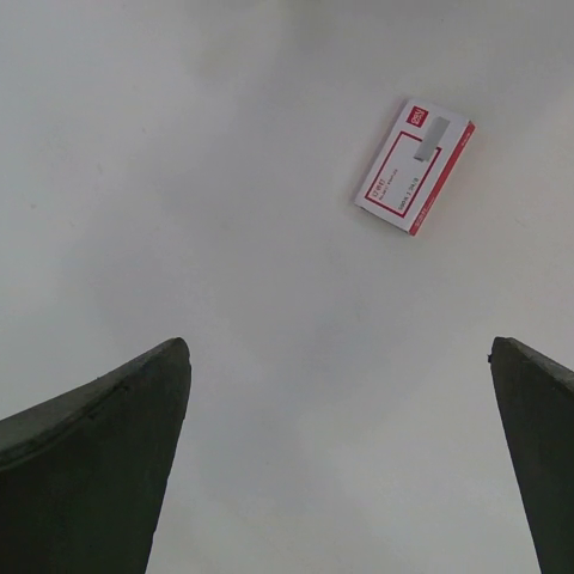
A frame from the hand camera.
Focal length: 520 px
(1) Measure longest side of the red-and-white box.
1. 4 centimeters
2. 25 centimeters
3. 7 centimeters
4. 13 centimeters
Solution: 3
